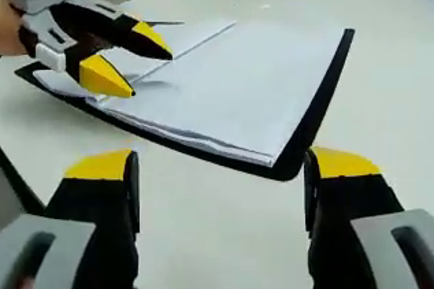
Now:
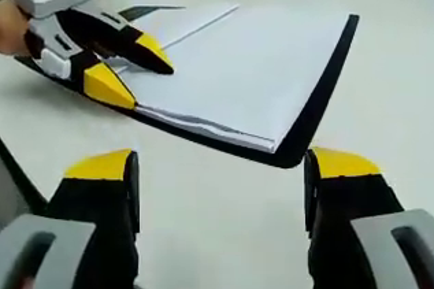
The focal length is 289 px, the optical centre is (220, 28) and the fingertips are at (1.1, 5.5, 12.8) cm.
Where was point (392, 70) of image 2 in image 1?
[387, 82]
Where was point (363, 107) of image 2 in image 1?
[358, 119]
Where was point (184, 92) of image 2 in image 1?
[184, 107]
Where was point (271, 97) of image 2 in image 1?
[268, 113]
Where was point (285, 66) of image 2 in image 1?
[282, 81]
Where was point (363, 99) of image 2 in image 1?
[358, 111]
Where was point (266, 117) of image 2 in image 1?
[264, 132]
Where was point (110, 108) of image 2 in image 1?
[110, 123]
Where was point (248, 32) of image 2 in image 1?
[245, 47]
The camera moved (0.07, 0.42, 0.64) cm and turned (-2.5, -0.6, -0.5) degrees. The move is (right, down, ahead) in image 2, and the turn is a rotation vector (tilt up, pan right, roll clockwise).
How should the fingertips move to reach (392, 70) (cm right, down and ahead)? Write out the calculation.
Match in image 1: (387, 82)
Lens distortion: too large to triangulate
Estimated depth ~ 23.8 cm
Right of the camera ~ 16.3 cm
Down from the camera ~ 4.0 cm
Offset = (right, down, depth) - fingertips = (16.3, 4.0, 23.8) - (1.1, 5.5, 12.8) = (15.2, -1.5, 11.0) cm
Between the fingers? no
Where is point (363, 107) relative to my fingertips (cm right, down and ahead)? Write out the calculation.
Match in image 1: (358, 119)
Lens distortion: too large to triangulate
Estimated depth ~ 19.5 cm
Right of the camera ~ 10.9 cm
Down from the camera ~ 6.0 cm
Offset = (right, down, depth) - fingertips = (10.9, 6.0, 19.5) - (1.1, 5.5, 12.8) = (9.8, 0.5, 6.7) cm
Between the fingers? no
